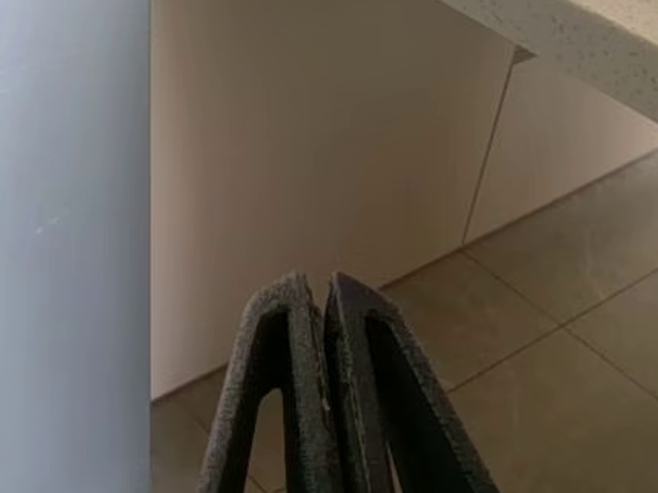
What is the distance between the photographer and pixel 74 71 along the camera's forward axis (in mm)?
815

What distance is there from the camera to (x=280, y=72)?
1.099 meters

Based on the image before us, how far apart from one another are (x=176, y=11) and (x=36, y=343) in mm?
347

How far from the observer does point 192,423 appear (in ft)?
4.381

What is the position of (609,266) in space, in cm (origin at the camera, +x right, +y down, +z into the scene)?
(45.8, 3.5, 170.7)

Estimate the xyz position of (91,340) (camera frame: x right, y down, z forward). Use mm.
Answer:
(-248, 95, 1002)

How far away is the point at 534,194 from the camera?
1.630 m

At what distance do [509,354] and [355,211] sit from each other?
0.368 metres

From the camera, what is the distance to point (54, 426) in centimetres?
103.6

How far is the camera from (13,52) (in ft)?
2.513

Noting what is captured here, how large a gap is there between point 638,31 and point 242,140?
0.614m

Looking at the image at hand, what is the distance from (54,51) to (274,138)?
39.4 centimetres

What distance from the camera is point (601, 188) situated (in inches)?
73.21

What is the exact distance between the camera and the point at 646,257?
5.681 feet

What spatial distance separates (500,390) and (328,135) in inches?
19.58

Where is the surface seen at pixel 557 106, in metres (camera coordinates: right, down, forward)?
(0.330, -0.205, 1.533)

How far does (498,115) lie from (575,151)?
0.816ft

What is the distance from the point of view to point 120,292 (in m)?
0.995
